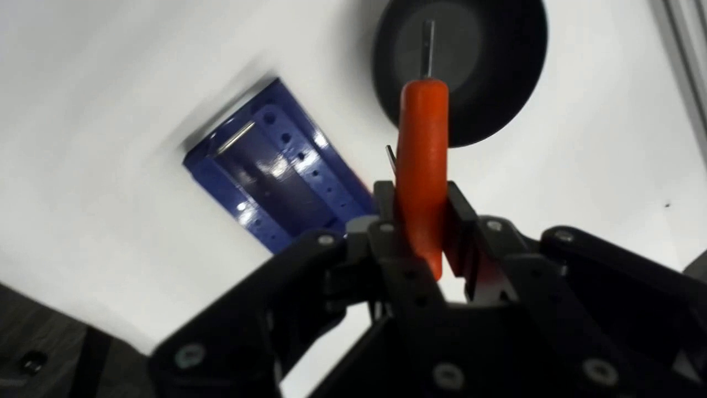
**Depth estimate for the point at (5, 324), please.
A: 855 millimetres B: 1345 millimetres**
B

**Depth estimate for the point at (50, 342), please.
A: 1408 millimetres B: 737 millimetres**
A

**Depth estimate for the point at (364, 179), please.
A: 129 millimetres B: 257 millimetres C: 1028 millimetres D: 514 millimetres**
D

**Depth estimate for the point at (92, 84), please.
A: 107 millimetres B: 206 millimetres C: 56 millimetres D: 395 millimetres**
D

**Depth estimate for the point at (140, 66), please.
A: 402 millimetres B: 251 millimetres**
A

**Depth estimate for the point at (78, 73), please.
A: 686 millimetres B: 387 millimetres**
B

